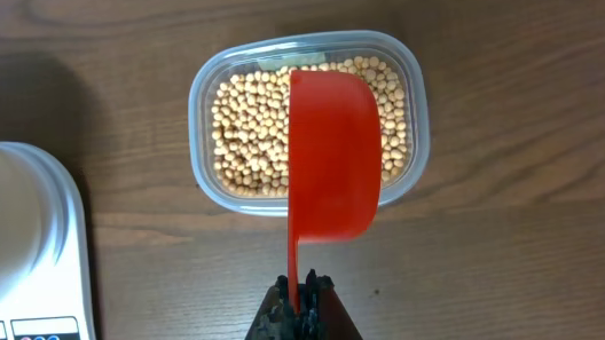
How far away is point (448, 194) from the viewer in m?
0.306

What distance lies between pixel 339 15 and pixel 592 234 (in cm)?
26.8

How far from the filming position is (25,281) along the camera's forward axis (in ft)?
0.995

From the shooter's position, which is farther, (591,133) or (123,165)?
(123,165)

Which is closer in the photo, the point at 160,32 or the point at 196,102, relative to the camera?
the point at 196,102

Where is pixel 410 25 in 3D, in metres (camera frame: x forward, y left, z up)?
(0.317, -0.091, 0.121)

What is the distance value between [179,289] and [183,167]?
0.357 feet

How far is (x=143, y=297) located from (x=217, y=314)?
7.1 centimetres

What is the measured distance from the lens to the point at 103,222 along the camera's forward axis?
13.27 inches

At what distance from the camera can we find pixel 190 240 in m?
0.327

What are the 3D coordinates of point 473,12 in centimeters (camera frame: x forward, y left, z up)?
(31.2, -14.1, 13.0)

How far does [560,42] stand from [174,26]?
327 millimetres

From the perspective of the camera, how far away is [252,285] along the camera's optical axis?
31.9 cm

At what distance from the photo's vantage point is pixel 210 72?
0.258m

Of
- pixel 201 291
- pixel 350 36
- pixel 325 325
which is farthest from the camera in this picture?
pixel 201 291

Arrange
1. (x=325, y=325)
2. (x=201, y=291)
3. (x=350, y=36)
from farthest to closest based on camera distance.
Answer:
1. (x=201, y=291)
2. (x=350, y=36)
3. (x=325, y=325)

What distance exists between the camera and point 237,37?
332 millimetres

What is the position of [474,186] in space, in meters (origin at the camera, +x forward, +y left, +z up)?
(0.304, -0.139, -0.013)

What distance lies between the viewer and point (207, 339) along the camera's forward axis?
32.1 cm

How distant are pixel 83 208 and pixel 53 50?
15.8 cm

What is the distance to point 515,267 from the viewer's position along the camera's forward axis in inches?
11.72

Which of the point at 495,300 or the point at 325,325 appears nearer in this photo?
the point at 325,325

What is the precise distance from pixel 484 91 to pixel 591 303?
7.29 inches
